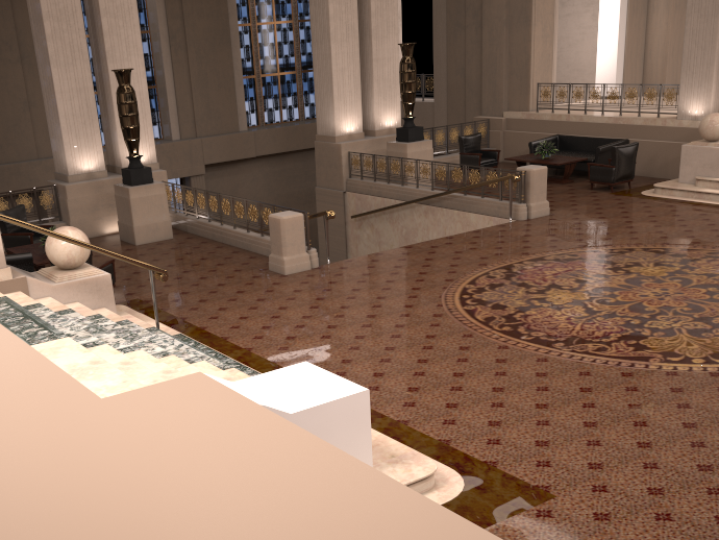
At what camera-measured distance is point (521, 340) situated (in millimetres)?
9909

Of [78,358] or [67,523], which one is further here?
[78,358]

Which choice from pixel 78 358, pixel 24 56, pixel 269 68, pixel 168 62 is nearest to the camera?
pixel 78 358

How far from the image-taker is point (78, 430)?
18.5ft

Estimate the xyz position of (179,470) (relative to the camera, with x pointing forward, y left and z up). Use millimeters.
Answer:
(5017, 1009, -1118)

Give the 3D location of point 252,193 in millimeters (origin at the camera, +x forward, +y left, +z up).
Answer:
(26801, 3070, 2158)

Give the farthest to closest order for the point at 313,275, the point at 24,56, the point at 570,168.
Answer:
1. the point at 24,56
2. the point at 570,168
3. the point at 313,275

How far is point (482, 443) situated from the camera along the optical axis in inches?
293

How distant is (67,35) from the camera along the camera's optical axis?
16081 mm

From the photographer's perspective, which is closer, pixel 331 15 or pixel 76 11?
pixel 76 11

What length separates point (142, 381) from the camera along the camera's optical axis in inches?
270

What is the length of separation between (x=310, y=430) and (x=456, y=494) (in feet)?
4.02

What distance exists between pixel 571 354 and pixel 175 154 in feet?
56.0

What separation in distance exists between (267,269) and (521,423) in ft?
21.3

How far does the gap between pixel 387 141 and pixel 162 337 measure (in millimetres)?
11389

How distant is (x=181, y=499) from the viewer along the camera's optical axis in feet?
15.3

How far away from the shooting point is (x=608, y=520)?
20.2 feet

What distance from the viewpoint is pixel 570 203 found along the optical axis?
55.7 ft

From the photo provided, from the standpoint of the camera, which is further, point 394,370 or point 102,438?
point 394,370

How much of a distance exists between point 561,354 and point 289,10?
1973 centimetres

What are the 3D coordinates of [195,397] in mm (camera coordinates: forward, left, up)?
(6096, 1106, -853)

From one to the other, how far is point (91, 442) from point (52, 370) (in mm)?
1510

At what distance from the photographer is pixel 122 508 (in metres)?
4.61
